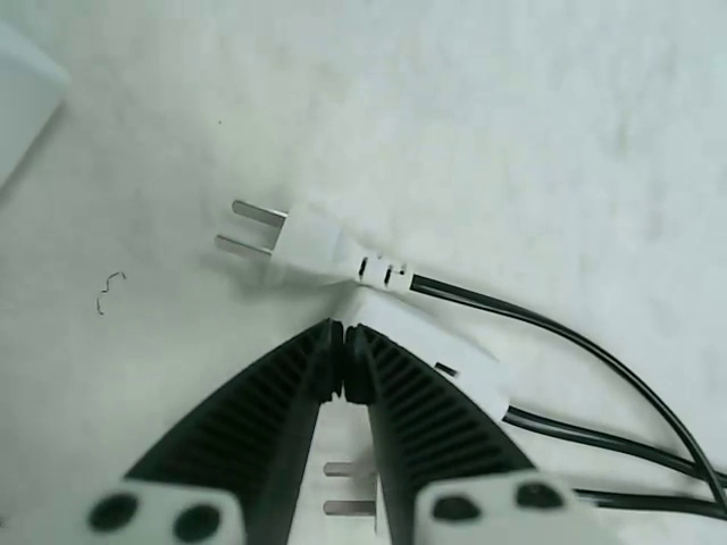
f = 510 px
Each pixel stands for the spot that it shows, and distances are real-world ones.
The point at column 645, row 223 lies at a distance from the point at column 700, row 410 of about 6.4 centimetres.
The point at column 241, row 207 lies at roughly 15.2 centimetres from the camera.
The distance between the camera and the point at column 700, row 410 comes out to 16.5 centimetres.
Checking the point at column 243, row 493 against the point at column 260, row 51, the one with less depth is the point at column 243, row 493.
The depth at the point at column 381, row 24 is 15.0 centimetres.
From the viewpoint of this photo, the point at column 466, row 109 is 15.3 centimetres away.
The point at column 645, row 223 appears at a camera distance of 15.8 centimetres.
The estimated distance from the point at column 243, row 493 to the point at column 381, row 24 is 13.0 centimetres.
